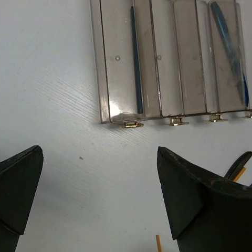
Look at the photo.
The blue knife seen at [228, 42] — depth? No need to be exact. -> Maybe 43 cm.
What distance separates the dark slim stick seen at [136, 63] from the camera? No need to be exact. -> It's about 37 cm away.
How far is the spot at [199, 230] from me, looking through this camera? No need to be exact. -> Depth: 8 cm.
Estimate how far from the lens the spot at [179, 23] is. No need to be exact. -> Its depth is about 40 cm.
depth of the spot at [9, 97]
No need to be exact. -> Its depth is about 30 cm.
